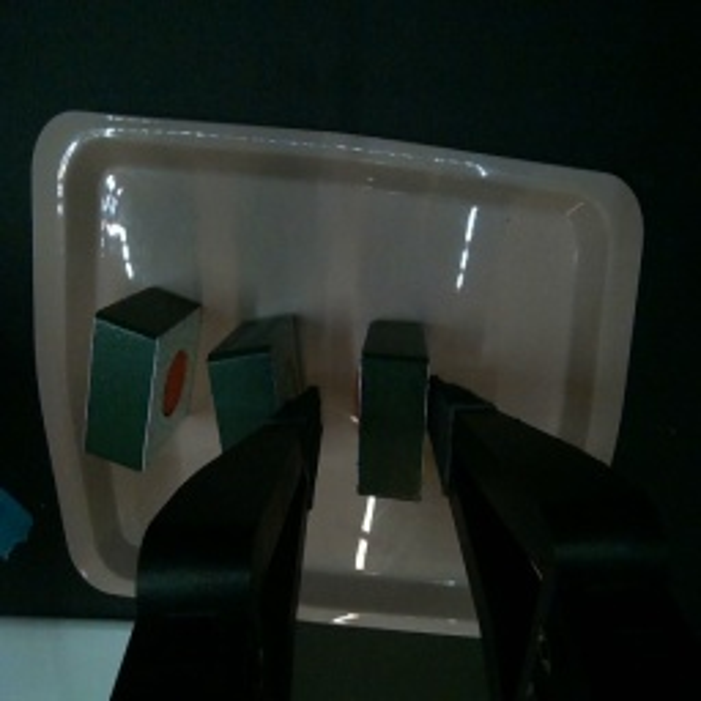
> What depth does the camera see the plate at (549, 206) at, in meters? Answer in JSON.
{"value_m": 0.155}
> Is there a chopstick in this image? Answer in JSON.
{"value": false}
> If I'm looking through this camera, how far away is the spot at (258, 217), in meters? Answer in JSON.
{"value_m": 0.161}
